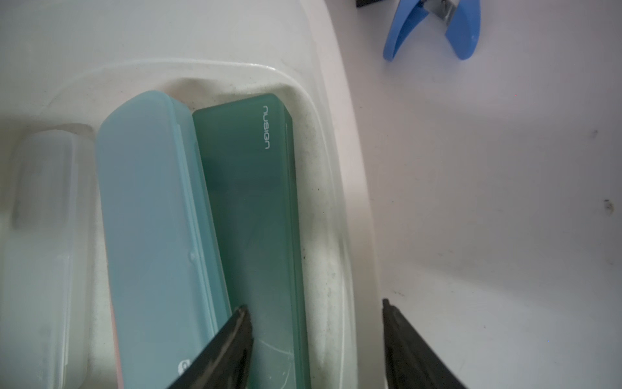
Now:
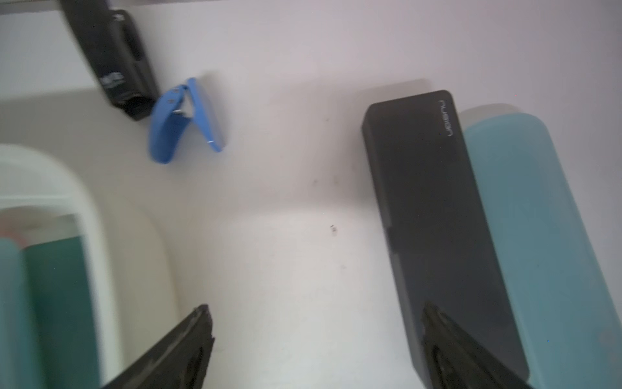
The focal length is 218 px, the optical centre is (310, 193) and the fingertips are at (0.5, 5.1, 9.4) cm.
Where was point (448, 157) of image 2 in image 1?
out of view
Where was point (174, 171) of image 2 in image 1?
[394, 72]
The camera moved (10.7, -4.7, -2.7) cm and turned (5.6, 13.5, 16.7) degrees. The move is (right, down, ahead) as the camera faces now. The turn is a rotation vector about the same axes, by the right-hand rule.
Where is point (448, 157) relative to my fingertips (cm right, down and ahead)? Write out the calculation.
In image 1: out of view, so can't triangulate
Depth: about 16.8 cm
Right of the camera: about 10.6 cm
Down from the camera: about -2.6 cm
From the fingertips = (right, down, depth) - fingertips = (10.6, -2.6, 16.8) - (0.5, 5.1, 9.4) = (10.1, -7.7, 7.4) cm
Between the fingers? no
